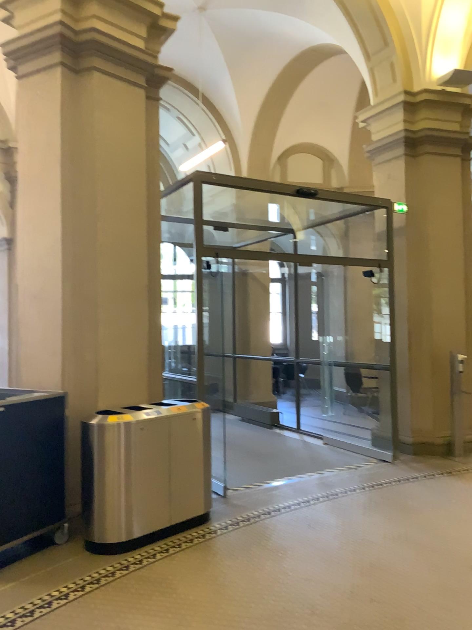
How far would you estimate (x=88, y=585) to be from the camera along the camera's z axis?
3.42 m

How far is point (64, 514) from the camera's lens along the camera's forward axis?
4.23m

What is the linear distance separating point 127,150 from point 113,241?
2.88ft

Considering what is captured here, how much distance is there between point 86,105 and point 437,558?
4.60 metres

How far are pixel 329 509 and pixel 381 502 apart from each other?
57cm

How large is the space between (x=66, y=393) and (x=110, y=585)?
1.59 m

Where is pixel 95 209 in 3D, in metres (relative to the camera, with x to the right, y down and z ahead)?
(-1.21, -0.86, 4.57)

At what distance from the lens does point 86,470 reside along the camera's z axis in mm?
4445

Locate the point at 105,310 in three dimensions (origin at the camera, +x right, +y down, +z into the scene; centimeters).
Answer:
(-114, 2, 463)

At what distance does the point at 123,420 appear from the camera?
13.1 ft

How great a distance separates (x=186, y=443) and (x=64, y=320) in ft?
4.83

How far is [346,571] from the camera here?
3.53m

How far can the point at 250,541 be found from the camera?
404 cm

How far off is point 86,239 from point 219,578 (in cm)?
285

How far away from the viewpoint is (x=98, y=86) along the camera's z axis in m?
4.73

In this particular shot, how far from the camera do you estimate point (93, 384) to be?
4.50 meters

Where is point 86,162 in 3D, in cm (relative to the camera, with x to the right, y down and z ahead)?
(-129, -126, 455)

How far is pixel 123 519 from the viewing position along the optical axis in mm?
3957
